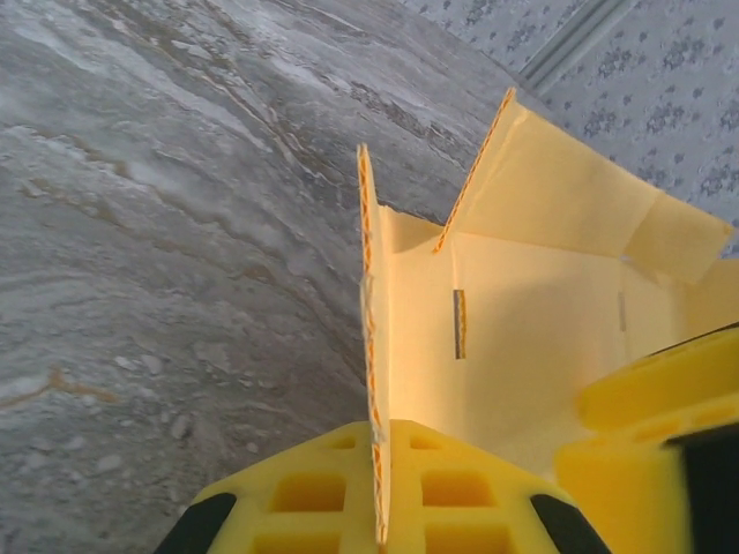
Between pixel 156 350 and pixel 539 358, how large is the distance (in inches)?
4.91

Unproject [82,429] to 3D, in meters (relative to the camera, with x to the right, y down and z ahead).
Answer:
(-0.060, 0.031, 0.093)

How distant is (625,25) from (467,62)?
334 millimetres

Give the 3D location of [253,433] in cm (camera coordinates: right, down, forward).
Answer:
(-3.1, 4.0, 11.5)

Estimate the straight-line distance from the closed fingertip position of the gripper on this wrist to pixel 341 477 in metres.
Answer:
0.025

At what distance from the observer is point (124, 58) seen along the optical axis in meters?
0.163

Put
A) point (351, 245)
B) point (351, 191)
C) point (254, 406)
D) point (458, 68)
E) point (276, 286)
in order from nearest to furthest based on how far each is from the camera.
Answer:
point (254, 406) < point (276, 286) < point (351, 245) < point (351, 191) < point (458, 68)

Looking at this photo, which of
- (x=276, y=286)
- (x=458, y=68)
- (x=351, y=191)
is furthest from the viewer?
(x=458, y=68)

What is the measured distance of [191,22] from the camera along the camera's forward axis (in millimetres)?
204

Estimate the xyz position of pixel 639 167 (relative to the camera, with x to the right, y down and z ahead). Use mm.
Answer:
(378, -157, 644)

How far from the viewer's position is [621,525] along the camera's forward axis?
0.311 feet

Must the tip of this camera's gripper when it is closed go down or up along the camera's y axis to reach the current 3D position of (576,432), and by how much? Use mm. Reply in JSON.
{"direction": "down", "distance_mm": 24}

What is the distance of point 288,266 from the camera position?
155 mm

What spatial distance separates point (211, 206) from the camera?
15.0cm

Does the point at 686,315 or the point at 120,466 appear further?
the point at 686,315

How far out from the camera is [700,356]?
15.7cm

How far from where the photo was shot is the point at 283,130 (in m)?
0.201

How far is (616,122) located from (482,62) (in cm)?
25.7

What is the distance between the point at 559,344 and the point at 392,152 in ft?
0.461

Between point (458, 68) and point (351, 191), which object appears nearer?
point (351, 191)

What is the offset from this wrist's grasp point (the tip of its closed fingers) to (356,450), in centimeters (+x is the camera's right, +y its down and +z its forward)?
(-0.4, -0.6, -1.7)

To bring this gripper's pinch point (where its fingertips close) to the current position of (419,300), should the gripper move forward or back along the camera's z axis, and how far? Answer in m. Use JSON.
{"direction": "forward", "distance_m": 0.030}

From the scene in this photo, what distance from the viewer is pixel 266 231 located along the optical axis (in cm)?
15.9

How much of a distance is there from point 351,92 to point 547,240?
15.6 cm

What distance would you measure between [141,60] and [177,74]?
1.3 cm

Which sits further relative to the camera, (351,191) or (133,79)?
(351,191)

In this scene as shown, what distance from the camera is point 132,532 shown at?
0.088 metres
